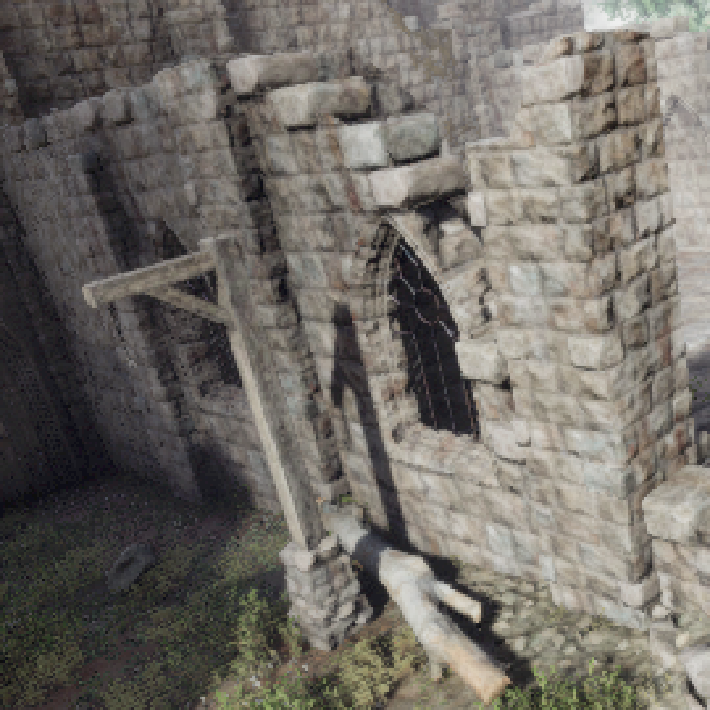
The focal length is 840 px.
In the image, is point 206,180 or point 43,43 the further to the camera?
point 43,43

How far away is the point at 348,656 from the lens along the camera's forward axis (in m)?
9.19

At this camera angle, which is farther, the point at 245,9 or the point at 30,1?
the point at 245,9

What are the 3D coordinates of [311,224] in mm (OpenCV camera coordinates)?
(-432, -1563, 10879)

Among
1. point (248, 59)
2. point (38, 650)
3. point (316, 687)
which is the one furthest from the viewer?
point (38, 650)

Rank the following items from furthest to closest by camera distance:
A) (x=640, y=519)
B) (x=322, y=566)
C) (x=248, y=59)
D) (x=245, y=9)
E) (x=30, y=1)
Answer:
1. (x=245, y=9)
2. (x=30, y=1)
3. (x=248, y=59)
4. (x=322, y=566)
5. (x=640, y=519)

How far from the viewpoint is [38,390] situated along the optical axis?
793 inches

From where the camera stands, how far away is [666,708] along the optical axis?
6.88 metres

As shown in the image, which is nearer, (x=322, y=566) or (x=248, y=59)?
(x=322, y=566)

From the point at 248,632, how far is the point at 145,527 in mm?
6669

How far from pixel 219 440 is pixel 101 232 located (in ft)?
12.8

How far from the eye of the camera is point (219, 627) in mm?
10984

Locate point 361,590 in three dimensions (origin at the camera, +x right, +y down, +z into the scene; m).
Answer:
(0.13, 2.86, 10.15)

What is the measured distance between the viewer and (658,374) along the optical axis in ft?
25.8

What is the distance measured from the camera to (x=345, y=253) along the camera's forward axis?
10.5 metres

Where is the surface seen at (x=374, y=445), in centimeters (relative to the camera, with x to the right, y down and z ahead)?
(34, 126, 1155)

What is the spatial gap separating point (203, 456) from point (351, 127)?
850cm

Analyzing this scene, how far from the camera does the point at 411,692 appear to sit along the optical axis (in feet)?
28.1

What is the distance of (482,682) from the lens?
24.7ft

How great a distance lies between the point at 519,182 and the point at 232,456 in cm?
924

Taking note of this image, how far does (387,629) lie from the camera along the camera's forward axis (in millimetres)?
9889

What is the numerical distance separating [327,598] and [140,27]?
51.1 ft

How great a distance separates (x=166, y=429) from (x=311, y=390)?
526 cm
